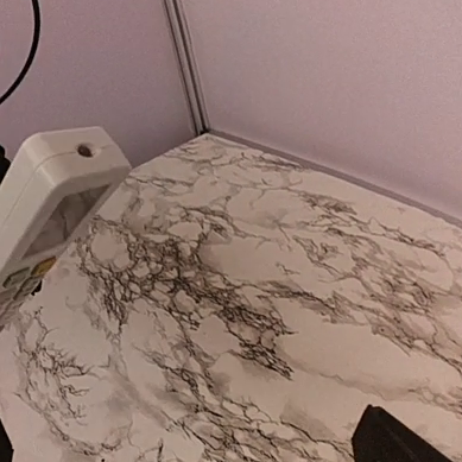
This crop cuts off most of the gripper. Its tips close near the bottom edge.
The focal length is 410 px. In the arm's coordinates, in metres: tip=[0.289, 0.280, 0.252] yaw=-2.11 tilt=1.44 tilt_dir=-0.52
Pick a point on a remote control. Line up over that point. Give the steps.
Remote control: pixel (62, 173)
Going straight down, the gripper lands: below the picture
Offset right in the picture ≈ -0.022 m
Offset up in the picture ≈ 0.052 m
Picture right, in the arm's axes = (cos(yaw), sin(yaw)) = (cos(-2.11), sin(-2.11)) = (-0.513, -0.858)
Picture up, in the arm's axes = (-sin(yaw), cos(yaw)) = (0.858, -0.513)
Move = offset right * picture right + offset up * picture up = -0.022 * (-0.513, -0.858) + 0.052 * (0.858, -0.513) = (0.056, -0.008) m
New position = tip + move = (0.289, 0.280) + (0.056, -0.008) = (0.345, 0.272) m
Distance to move = sqrt(0.056^2 + (-0.008)^2) = 0.057 m
Lined up before moving (within 0.02 m)? 0.057 >= 0.02, so no
